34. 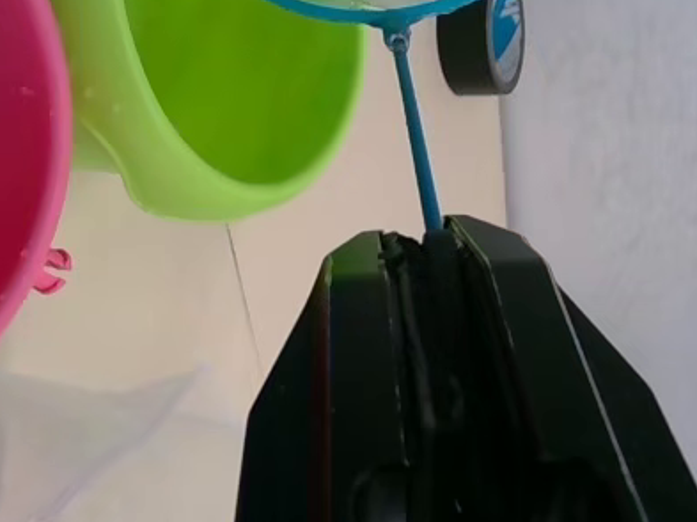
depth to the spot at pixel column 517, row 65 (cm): 51.4
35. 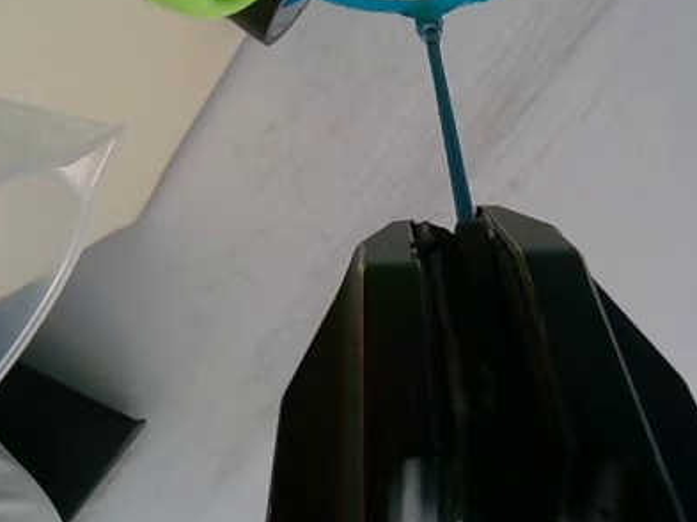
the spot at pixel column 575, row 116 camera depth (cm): 62.6
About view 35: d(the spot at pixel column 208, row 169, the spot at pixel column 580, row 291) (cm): 69.4
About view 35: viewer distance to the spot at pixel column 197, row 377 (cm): 81.8
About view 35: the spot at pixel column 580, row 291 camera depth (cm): 6.9
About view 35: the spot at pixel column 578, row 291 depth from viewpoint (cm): 6.9
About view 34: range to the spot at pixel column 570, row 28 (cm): 58.8
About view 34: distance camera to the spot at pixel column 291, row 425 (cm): 6.3
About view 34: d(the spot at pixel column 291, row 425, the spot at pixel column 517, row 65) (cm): 49.8
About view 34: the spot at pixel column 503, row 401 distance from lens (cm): 6.2
